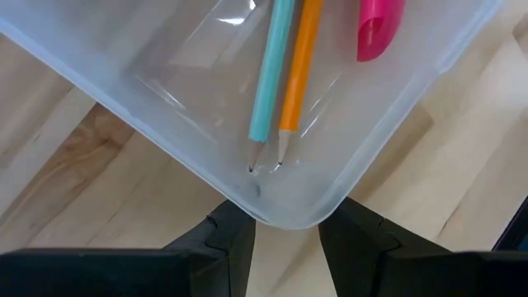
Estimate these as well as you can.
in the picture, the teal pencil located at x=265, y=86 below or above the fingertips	above
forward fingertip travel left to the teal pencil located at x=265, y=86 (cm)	1.0
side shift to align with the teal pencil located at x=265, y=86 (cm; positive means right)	-1.0
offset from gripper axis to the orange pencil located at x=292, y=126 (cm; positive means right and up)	[0.1, 2.7]
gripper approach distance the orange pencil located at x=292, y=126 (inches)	0.4
